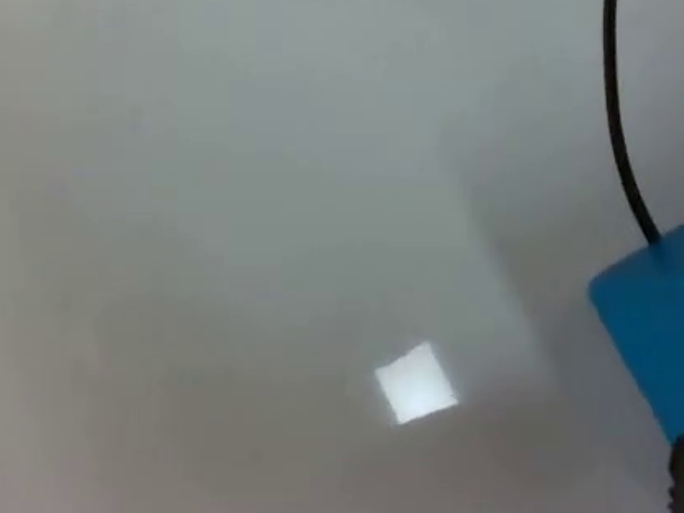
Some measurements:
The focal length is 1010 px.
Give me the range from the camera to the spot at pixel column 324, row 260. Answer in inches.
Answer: About 5.8 in from the camera.
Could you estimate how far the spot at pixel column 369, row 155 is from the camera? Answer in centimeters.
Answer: Estimated at 14.9 cm.
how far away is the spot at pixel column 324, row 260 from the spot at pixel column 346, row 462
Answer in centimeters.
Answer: About 2.9 cm.
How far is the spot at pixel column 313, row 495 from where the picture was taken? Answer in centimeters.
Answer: I'd say 14.4 cm.
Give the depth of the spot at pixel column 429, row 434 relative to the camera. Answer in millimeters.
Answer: Approximately 148 mm.
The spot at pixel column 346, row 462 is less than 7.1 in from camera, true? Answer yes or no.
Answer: yes
